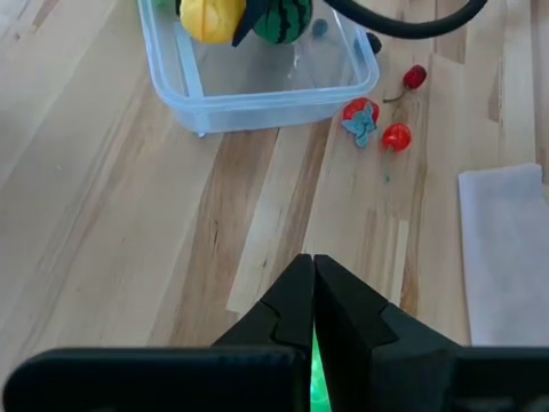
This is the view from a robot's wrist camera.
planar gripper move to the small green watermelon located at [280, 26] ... 1.5 cm left, then 9.4 cm up
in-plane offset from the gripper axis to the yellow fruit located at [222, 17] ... 6.0 cm left, then 9.7 cm up
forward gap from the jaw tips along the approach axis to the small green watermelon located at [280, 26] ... 25.0 cm
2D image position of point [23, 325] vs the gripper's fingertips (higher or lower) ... lower
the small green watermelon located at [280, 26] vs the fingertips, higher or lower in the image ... higher
